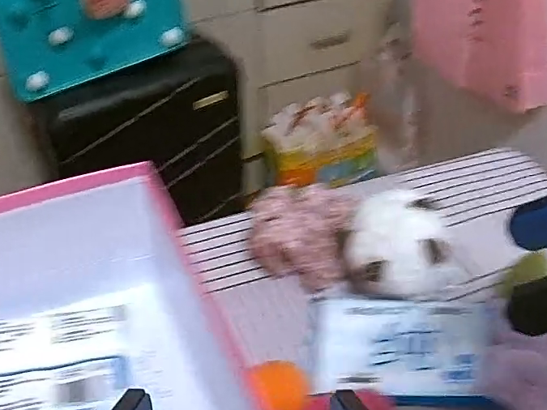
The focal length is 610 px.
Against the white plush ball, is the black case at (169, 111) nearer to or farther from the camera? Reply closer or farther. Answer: farther
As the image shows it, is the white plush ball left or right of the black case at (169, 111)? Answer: right
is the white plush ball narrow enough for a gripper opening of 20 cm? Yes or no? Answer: yes
